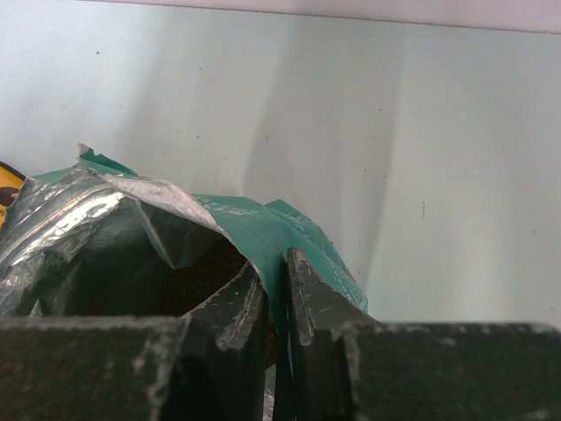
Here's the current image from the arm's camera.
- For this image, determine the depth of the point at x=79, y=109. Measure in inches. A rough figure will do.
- 24in
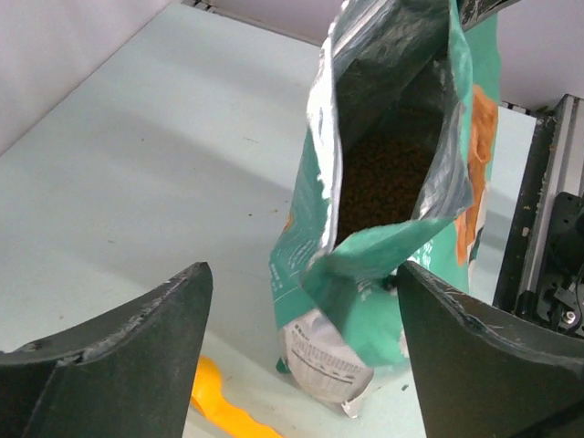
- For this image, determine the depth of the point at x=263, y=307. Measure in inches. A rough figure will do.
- 18in
